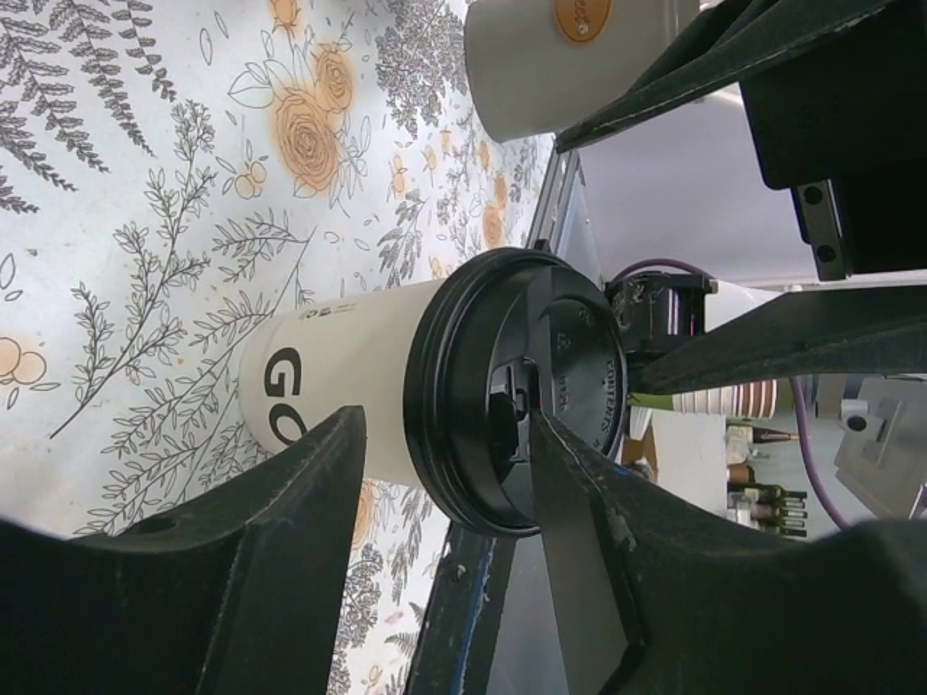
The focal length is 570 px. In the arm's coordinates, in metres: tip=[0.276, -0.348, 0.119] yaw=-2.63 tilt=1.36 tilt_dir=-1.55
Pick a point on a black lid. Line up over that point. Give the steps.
Black lid: pixel (516, 333)
Spot straight below the gripper: (446, 421)
Gap right in the image ≈ 0.009 m
Gap up in the image ≈ 0.024 m
Image right, in the arm's axes = (cos(yaw), sin(yaw)) = (cos(-2.63), sin(-2.63)) = (-0.872, -0.490)
Image up, in the arm's axes = (-sin(yaw), cos(yaw)) = (0.490, -0.872)
Move = gap right × image right + gap up × image up = 0.009 × (-0.872, -0.490) + 0.024 × (0.490, -0.872) = (0.004, -0.025) m
Target = tip + move = (0.276, -0.348) + (0.004, -0.025) = (0.280, -0.373) m
Distance to move = √(0.004² + (-0.025)²) = 0.025 m
Lined up before the move (within 0.02 m)? 0.025 ≥ 0.02, so no
